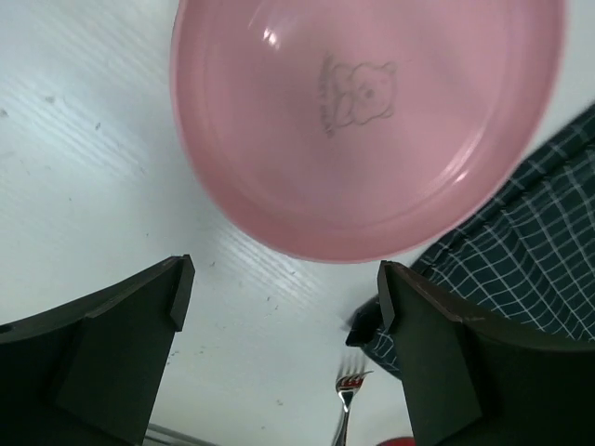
Q: Need depth of the spot at pixel (x=515, y=179) from the camera.
A: Approx. 0.252 m
Q: Tell me the distance from the viewpoint to the spot at pixel (x=381, y=125).
A: Approx. 0.216 m
Q: The spot at pixel (x=554, y=237) is how far from the camera?
A: Approx. 0.282 m
Q: Is the spot at pixel (x=561, y=58) farther from the camera than the spot at pixel (x=465, y=414), or is it the other way around?
A: The spot at pixel (x=561, y=58)
Q: What distance is there between the spot at pixel (x=381, y=125) and the spot at pixel (x=134, y=76)?
A: Approx. 0.137 m
